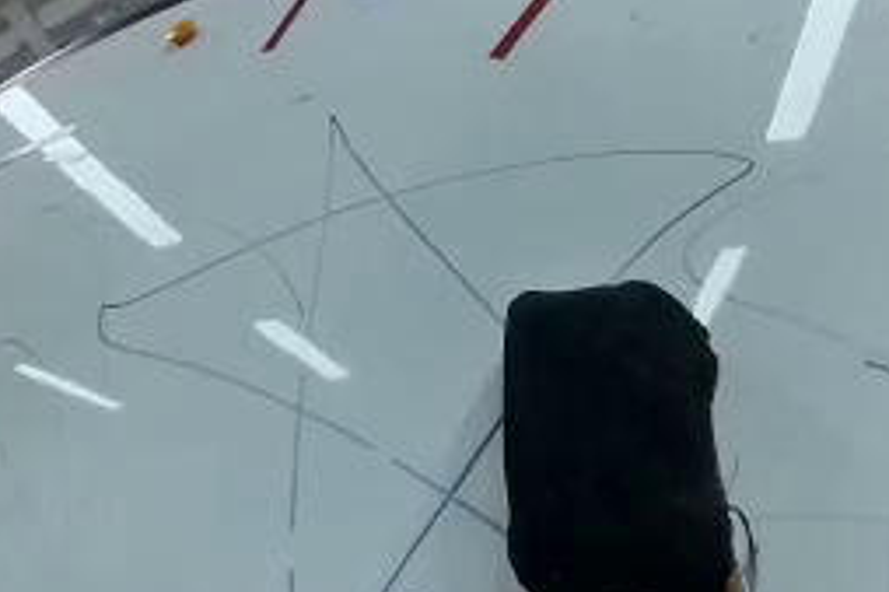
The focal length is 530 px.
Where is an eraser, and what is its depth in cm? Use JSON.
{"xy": [617, 443], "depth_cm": 16.3}
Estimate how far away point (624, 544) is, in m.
0.151
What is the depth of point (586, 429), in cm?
16.7
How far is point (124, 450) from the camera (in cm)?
23.3
